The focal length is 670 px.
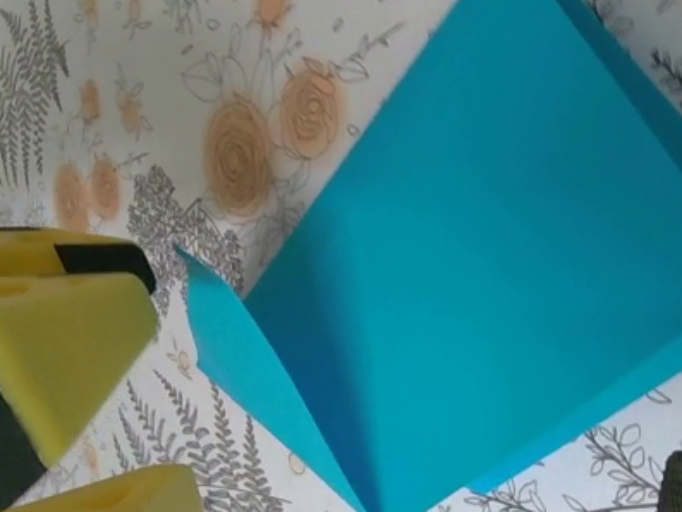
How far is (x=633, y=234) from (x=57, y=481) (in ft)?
1.289

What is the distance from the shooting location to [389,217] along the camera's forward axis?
0.550ft

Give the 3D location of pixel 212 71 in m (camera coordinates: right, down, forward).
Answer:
(-0.044, -0.064, 0.238)

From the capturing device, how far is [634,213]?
107 millimetres

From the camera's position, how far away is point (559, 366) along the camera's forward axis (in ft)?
0.388

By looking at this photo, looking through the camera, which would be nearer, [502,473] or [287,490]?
[502,473]

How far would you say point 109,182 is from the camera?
310 mm

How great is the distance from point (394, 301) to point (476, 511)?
0.061 metres

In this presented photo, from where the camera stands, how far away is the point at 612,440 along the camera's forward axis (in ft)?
0.463

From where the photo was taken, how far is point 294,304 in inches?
7.97

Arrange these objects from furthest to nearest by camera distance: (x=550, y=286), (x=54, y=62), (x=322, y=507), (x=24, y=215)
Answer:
1. (x=24, y=215)
2. (x=54, y=62)
3. (x=322, y=507)
4. (x=550, y=286)

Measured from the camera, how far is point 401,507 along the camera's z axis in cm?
15.0

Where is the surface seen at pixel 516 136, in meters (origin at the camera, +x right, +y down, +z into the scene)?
(0.036, -0.024, 0.133)

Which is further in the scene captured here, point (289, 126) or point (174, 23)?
point (174, 23)

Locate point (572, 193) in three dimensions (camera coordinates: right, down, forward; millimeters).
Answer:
(43, -12, 119)

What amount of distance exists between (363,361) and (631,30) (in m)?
0.098

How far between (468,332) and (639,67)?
0.064m

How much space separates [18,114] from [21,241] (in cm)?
22.8

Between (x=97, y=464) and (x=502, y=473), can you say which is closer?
(x=502, y=473)

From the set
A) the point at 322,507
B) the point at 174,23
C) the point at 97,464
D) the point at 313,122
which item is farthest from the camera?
the point at 97,464

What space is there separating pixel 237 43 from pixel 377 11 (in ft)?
0.215

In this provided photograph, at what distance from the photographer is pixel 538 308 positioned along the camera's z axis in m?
0.124

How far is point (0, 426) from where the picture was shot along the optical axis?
0.135 m
